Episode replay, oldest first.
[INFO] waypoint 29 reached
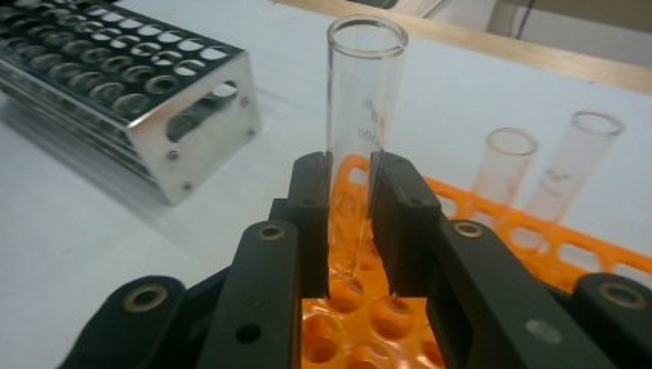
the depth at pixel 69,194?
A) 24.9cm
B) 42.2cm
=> A) 24.9cm
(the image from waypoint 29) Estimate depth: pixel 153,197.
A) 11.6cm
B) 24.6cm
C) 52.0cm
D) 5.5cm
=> B) 24.6cm
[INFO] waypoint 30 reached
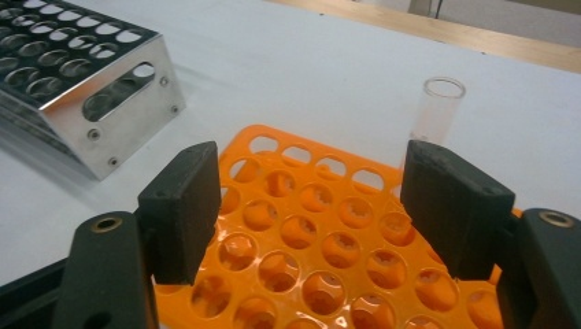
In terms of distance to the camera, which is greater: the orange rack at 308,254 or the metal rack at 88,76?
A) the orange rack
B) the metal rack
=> B) the metal rack
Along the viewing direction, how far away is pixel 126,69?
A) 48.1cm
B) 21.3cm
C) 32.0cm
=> B) 21.3cm
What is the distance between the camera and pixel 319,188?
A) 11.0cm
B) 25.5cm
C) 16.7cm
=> C) 16.7cm
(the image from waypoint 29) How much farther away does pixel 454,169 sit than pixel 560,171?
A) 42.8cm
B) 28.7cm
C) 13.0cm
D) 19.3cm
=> C) 13.0cm
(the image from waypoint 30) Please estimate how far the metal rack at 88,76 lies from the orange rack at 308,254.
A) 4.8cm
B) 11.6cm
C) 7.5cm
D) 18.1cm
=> D) 18.1cm
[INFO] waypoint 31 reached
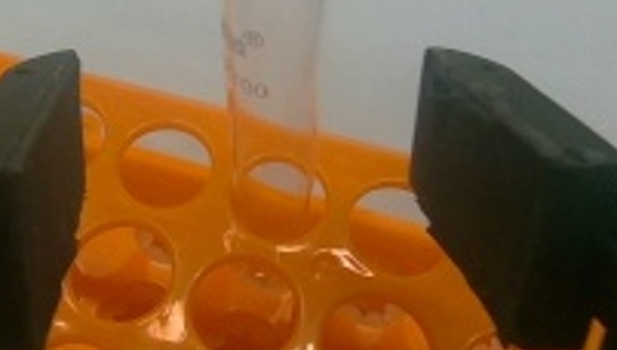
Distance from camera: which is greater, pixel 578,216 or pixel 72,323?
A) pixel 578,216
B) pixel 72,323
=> B) pixel 72,323
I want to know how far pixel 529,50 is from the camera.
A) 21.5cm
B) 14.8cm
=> A) 21.5cm
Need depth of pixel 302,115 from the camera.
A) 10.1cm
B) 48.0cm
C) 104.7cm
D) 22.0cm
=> A) 10.1cm
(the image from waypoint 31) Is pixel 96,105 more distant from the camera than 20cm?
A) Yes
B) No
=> B) No
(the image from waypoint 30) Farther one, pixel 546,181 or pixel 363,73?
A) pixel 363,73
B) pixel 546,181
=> A) pixel 363,73
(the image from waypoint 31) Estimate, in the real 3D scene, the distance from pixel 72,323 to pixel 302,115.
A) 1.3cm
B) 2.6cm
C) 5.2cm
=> C) 5.2cm
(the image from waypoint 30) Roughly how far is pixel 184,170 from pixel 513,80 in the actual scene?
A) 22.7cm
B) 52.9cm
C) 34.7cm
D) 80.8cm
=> C) 34.7cm
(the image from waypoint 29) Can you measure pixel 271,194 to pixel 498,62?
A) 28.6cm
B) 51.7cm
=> A) 28.6cm
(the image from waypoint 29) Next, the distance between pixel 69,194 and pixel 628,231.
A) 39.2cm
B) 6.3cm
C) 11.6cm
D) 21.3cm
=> A) 39.2cm
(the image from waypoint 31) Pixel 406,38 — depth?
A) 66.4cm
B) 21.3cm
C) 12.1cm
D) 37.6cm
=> B) 21.3cm
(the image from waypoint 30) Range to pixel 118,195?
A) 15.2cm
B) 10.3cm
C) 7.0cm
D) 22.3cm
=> D) 22.3cm
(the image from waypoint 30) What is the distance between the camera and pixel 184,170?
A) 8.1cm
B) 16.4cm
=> A) 8.1cm
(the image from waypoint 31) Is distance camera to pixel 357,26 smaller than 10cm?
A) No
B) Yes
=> A) No
